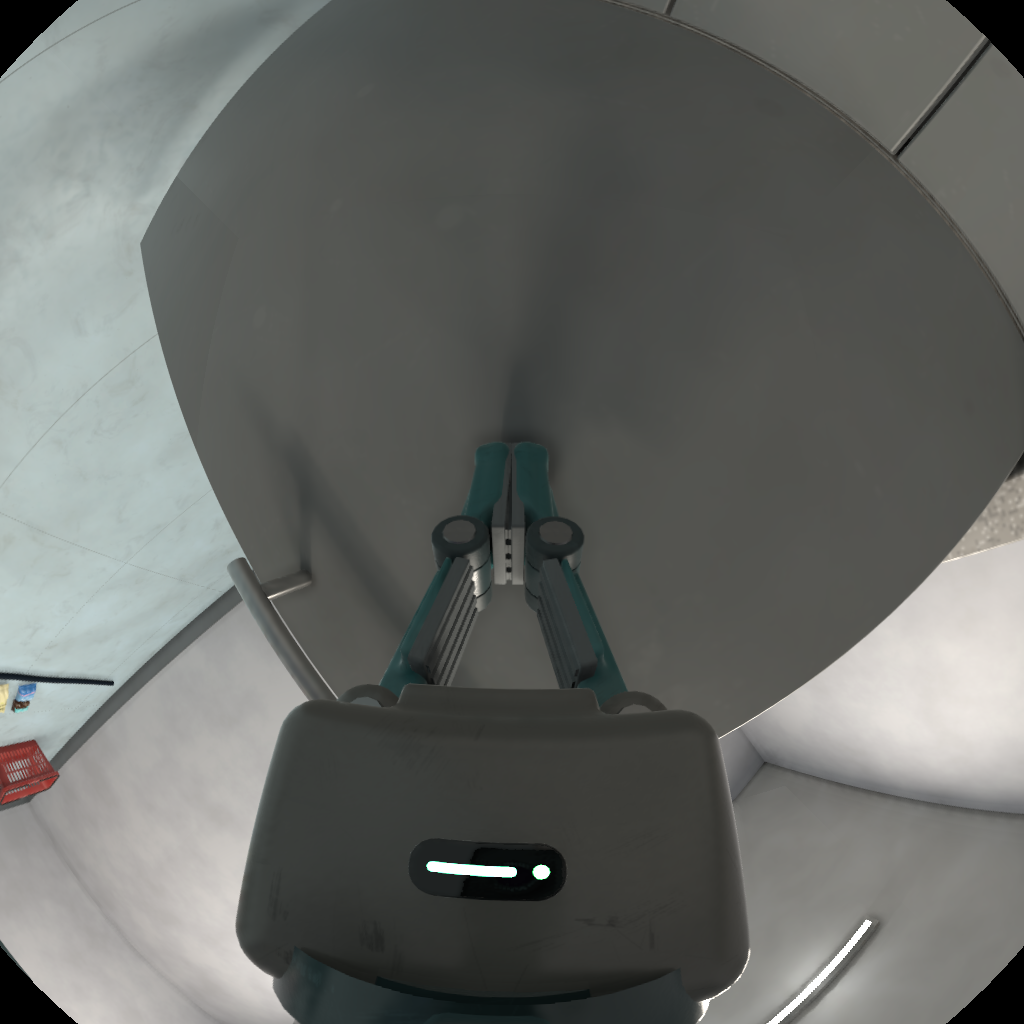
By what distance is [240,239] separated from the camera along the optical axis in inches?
7.79

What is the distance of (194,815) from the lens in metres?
1.22

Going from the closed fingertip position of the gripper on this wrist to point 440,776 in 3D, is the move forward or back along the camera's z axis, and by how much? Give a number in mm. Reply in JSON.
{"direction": "back", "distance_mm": 91}

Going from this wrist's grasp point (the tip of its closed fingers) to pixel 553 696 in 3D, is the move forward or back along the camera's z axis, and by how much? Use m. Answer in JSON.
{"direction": "back", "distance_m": 0.076}

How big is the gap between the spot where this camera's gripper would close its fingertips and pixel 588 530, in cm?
3.4

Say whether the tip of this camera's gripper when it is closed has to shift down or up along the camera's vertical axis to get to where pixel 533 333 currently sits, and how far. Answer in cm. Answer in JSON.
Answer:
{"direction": "up", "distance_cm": 6.2}

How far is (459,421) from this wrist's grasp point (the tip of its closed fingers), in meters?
0.04

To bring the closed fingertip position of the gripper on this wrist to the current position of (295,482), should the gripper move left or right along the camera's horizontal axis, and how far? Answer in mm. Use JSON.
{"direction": "left", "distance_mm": 117}

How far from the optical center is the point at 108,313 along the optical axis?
0.39m

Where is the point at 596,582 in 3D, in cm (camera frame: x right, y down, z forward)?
(3.2, 2.7, 15.1)

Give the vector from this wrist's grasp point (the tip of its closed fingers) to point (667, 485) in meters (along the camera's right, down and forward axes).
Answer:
(0.056, -0.003, 0.001)

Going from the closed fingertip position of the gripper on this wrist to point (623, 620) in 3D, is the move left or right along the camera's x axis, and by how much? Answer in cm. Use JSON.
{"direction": "right", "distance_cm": 4.3}

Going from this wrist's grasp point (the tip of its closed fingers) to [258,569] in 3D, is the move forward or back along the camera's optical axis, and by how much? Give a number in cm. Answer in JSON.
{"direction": "forward", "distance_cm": 8.3}

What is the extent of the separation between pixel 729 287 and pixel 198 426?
329 millimetres

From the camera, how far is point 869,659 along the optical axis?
847 mm

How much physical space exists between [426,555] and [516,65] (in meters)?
0.27

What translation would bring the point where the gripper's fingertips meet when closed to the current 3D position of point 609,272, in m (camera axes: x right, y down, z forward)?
(0.037, -0.084, -0.005)

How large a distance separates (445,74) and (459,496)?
0.25 m

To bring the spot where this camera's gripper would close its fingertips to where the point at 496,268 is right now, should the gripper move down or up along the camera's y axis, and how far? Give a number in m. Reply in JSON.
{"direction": "up", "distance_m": 0.094}

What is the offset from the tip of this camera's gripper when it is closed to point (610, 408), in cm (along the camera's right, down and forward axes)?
(3.6, -3.1, 0.4)
